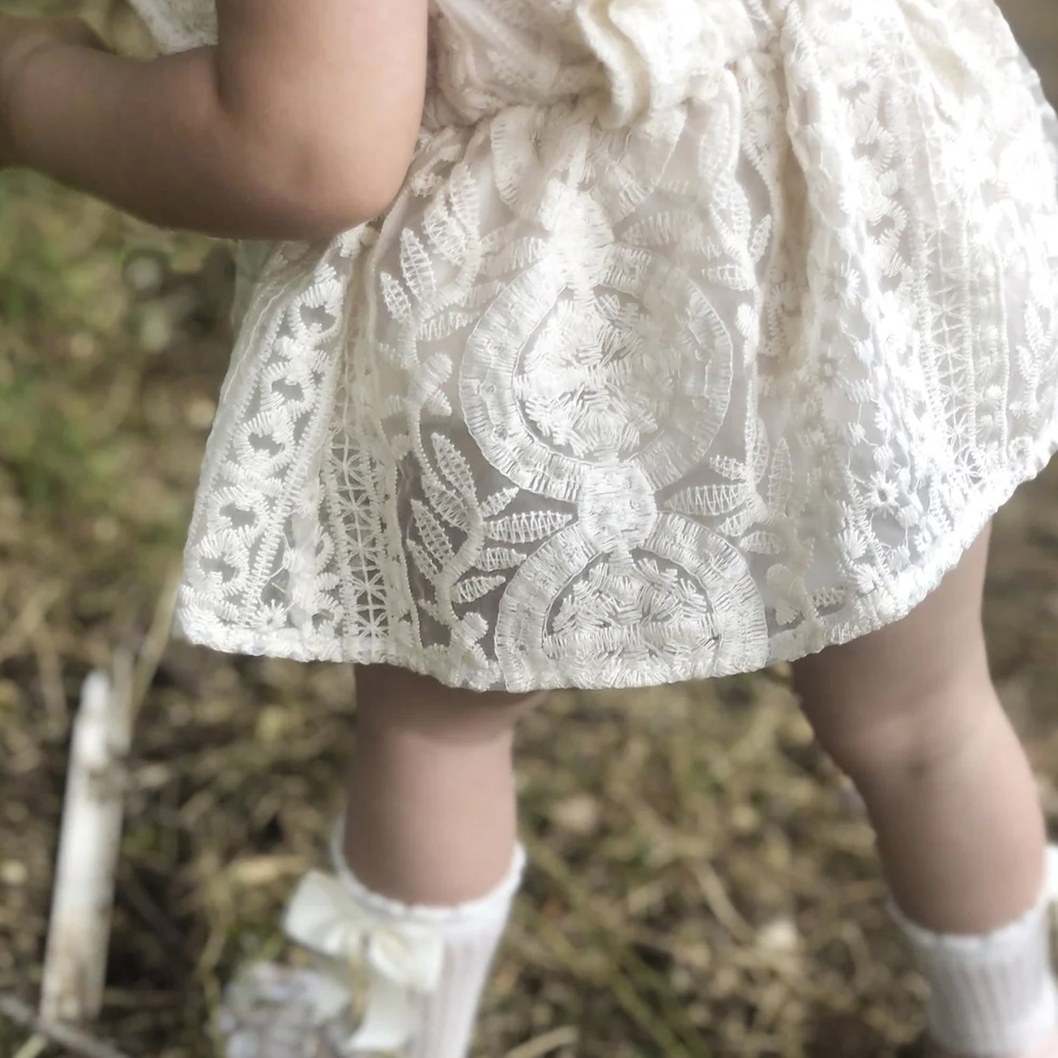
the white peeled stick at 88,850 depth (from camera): 94.8 centimetres
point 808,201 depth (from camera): 62.4 centimetres
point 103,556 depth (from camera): 110.9 centimetres
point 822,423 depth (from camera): 62.8 centimetres
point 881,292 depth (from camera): 63.3 centimetres
